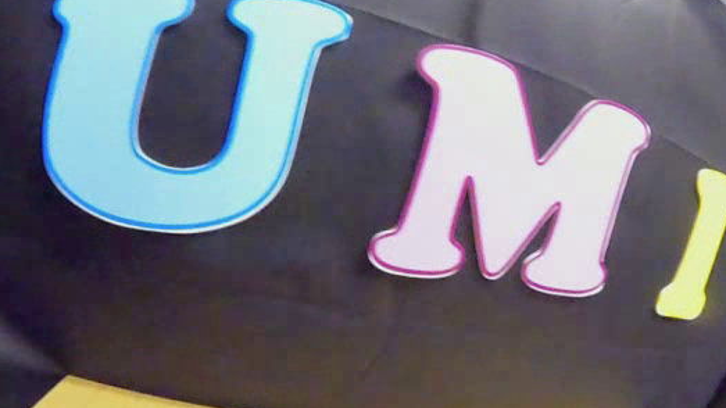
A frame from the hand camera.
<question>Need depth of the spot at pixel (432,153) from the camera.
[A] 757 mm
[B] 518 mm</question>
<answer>[B]</answer>
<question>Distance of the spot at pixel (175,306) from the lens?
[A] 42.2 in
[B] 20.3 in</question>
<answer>[B]</answer>
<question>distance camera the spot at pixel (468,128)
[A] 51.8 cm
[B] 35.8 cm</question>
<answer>[A]</answer>
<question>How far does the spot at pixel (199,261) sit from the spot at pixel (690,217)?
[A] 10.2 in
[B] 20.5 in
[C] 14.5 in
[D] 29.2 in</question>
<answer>[D]</answer>
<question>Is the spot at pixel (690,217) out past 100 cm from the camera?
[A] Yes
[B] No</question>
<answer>[B]</answer>
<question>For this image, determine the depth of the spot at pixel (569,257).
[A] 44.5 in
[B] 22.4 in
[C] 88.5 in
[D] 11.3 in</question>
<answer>[B]</answer>
